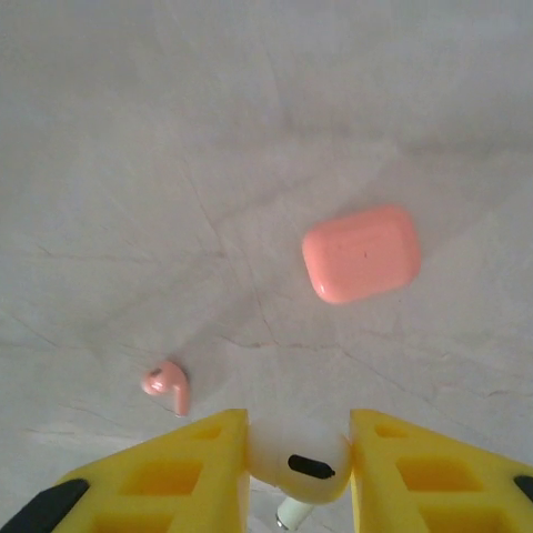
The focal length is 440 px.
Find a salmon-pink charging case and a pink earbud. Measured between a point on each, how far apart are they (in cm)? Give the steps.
Salmon-pink charging case: pixel (361, 254), depth ≈ 22.4 cm
Pink earbud: pixel (164, 378), depth ≈ 23.3 cm
Difference in the image plane ≈ 12.3 cm
Depth difference = 23.3 - 22.4 = 0.9 cm
Distance = sqrt(difference in the image plane^2 + depth difference^2) = sqrt(12.3^2 + 0.9^2) = 12.3 cm
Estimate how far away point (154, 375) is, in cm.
23.3
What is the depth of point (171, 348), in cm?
24.4
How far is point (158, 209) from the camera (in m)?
0.243
